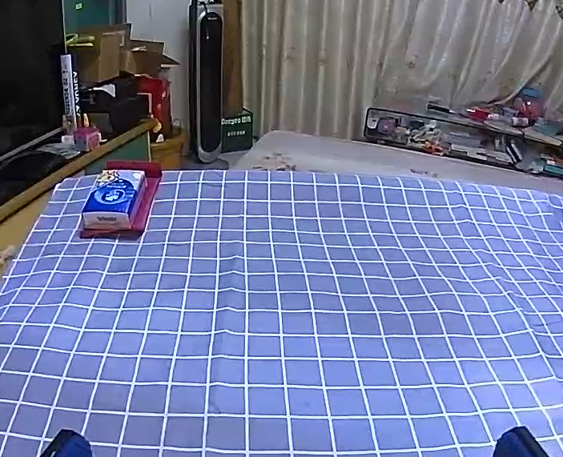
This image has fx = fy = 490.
Can you tell me whether the checked tablecloth at pixel [291, 334] or the red tray at pixel [145, 203] is closer to the camera? Format: JSON
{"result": "checked tablecloth"}
Find the real distance, not the image one, between the checked tablecloth at pixel [291, 334] and the surface at [62, 130]. In meters, please. Roughly is fine. Format: JSON
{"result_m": 1.9}
Check whether the surface at [5, 275] lies at a greater depth than the surface at [429, 76]. Format: JSON
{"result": false}
What's the depth of the surface at [267, 30] in this frame (meters)? Roughly is fine. Format: JSON
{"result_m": 2.8}
The red tray at pixel [145, 203] is how far from the surface at [267, 30] (meters)? Roughly is fine. Format: JSON
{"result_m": 2.6}
